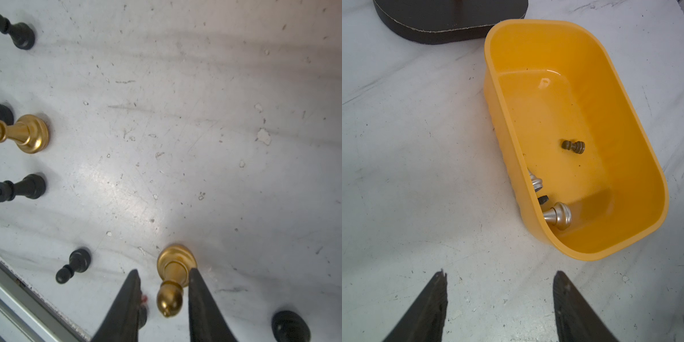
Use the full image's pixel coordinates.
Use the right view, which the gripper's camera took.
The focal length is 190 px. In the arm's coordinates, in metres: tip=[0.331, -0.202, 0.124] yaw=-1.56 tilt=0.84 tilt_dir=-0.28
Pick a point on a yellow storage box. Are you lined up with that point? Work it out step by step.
Yellow storage box: at (568, 101)
Where the gripper would land if lowered vertically: (461, 259)
Error right in the image: about 0.144 m
Error up in the image: about 0.193 m
Image right, in the arm's axes = (cos(yaw), sin(yaw)) = (cos(-1.56), sin(-1.56)) = (0.011, -1.000)
Image up, in the arm's axes = (-sin(yaw), cos(yaw)) = (1.000, 0.011)
Move = error right * image right + error up * image up = 0.144 * (0.011, -1.000) + 0.193 * (1.000, 0.011) = (0.195, -0.142) m
Target = tip + move = (0.331, -0.202) + (0.195, -0.142) = (0.526, -0.344) m
Distance to move = sqrt(0.195^2 + (-0.142)^2) = 0.241 m
Lined up (within 0.02 m)? 0.241 >= 0.02, so no
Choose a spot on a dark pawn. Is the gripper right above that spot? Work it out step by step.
Dark pawn: at (573, 146)
Where the gripper would land if lowered vertically: (461, 259)
Error right in the image: about 0.137 m
Error up in the image: about 0.124 m
Image right, in the arm's axes = (cos(yaw), sin(yaw)) = (cos(-1.56), sin(-1.56)) = (0.011, -1.000)
Image up, in the arm's axes = (-sin(yaw), cos(yaw)) = (1.000, 0.011)
Move = error right * image right + error up * image up = 0.137 * (0.011, -1.000) + 0.124 * (1.000, 0.011) = (0.126, -0.136) m
Target = tip + move = (0.331, -0.202) + (0.126, -0.136) = (0.457, -0.338) m
Distance to move = sqrt(0.126^2 + (-0.136)^2) = 0.185 m
Lined up (within 0.02 m)? 0.185 >= 0.02, so no
